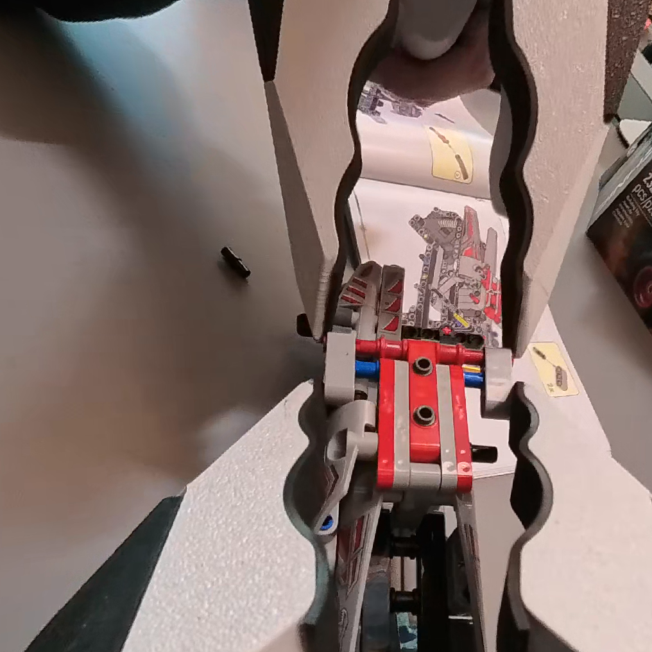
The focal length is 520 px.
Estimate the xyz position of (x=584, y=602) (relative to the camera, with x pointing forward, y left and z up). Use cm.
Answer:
(6.1, -3.6, -3.8)

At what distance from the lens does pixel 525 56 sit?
0.455 ft

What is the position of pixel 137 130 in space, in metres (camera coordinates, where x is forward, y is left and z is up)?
(0.304, 0.088, 0.091)

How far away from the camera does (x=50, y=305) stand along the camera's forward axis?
0.23m

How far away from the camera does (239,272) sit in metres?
0.26

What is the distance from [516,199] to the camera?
14.5 centimetres

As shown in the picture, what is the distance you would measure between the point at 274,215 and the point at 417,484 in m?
0.20

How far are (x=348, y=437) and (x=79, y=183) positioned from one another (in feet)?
0.66

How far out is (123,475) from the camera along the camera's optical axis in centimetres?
19.5

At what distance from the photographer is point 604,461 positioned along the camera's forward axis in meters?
0.09

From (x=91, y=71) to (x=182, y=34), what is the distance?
0.07 meters

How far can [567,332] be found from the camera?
31.7cm

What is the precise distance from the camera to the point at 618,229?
365mm

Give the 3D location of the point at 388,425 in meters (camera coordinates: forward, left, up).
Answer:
(0.132, -0.017, -0.027)

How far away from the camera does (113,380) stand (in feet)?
0.71
